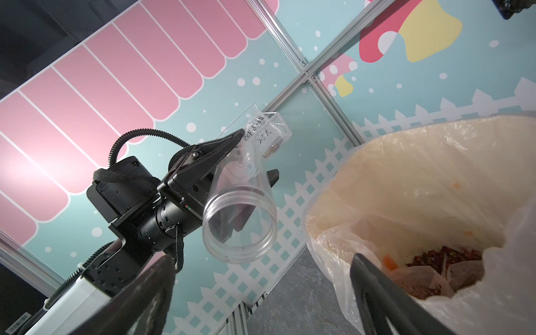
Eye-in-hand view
- Work out how far left or right the moldy dried flower tea @ column 444, row 255 is from the claw. Use cm.
- 31.3 cm right
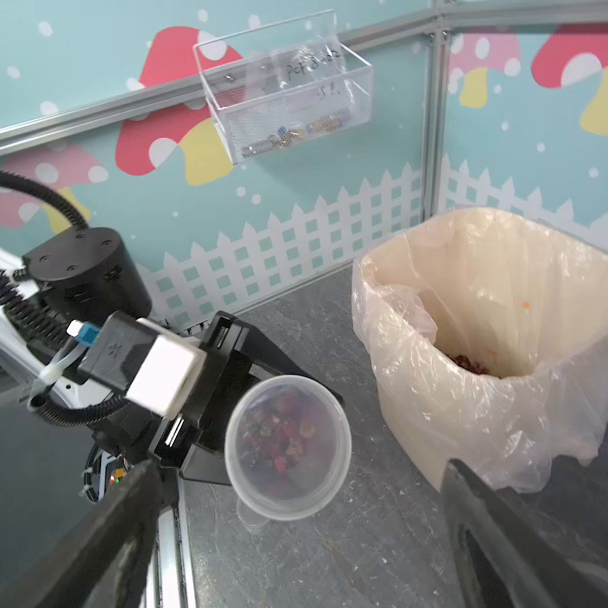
- Work out how far left or right the lined bin @ column 586, row 252 is from the claw. Use cm.
- 27.7 cm right
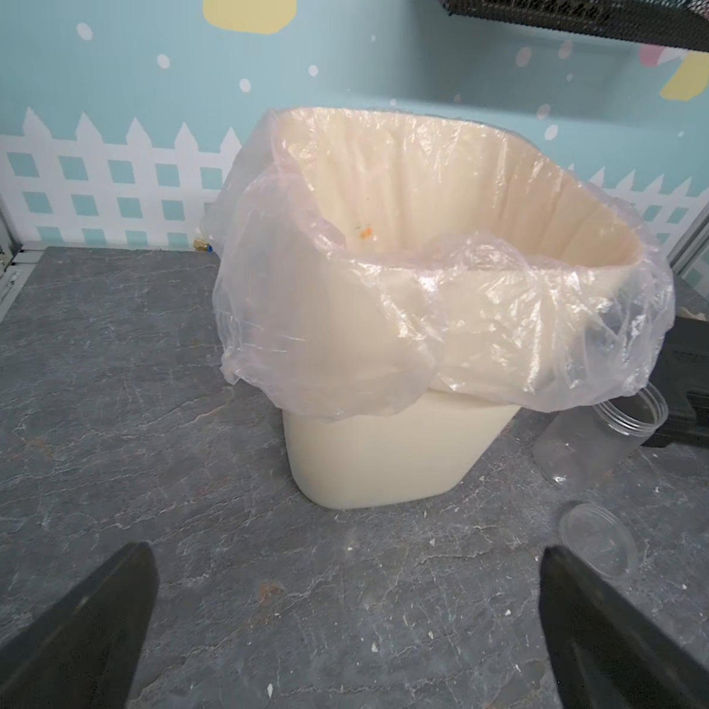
- Work out how far left or right the cream bin @ column 383, row 454 is from the claw. Use cm.
- 3.0 cm right
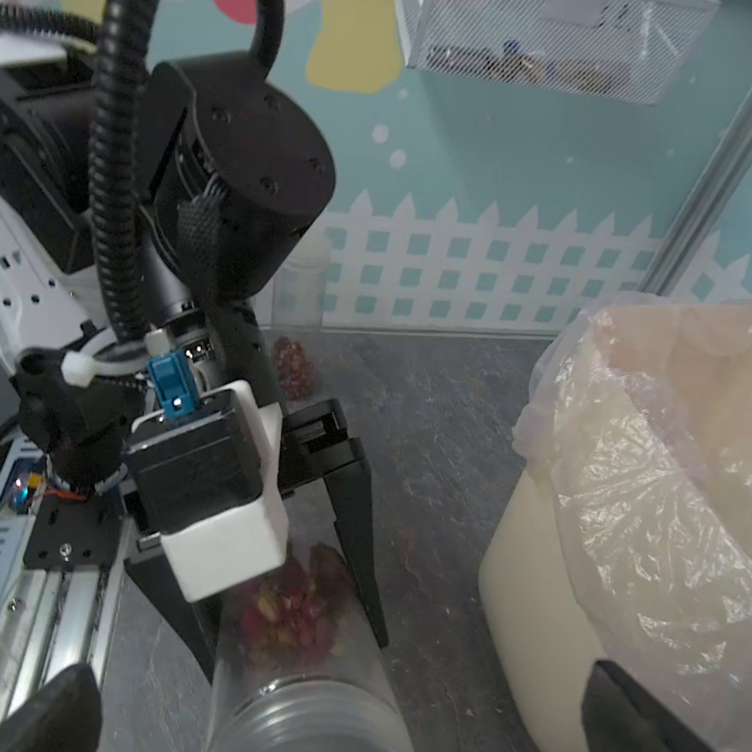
- Work out how far left or right the moldy dried flower tea @ column 296, row 602 is from the claw. Use cm.
- 1.9 cm left
